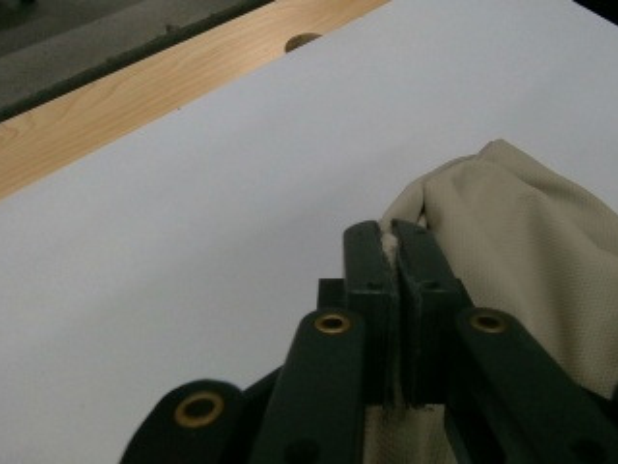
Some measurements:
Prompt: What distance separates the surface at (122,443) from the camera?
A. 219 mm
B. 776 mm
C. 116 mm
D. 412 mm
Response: A.

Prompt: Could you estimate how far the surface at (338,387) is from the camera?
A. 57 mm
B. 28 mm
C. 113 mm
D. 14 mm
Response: A.

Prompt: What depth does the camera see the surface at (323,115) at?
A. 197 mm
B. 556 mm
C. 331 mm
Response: C.

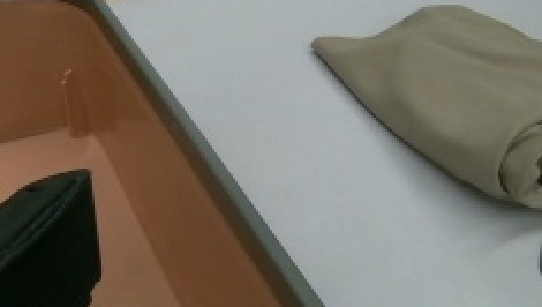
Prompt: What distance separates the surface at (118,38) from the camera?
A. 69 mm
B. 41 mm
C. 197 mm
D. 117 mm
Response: C.

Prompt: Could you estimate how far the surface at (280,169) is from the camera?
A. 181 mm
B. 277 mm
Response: B.

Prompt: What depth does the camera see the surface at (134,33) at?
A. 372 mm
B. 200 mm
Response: A.

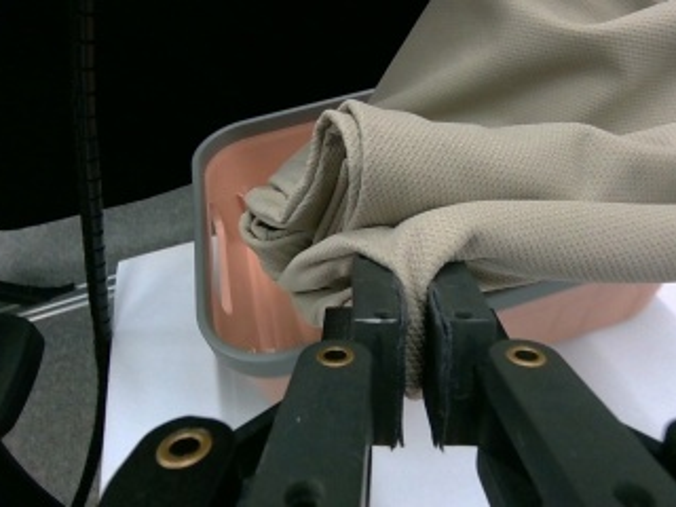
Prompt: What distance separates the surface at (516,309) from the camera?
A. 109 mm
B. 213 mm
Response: B.

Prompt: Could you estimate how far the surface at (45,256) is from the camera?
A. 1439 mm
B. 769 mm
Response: A.

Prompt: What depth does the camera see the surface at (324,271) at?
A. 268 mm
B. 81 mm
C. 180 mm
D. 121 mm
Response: D.

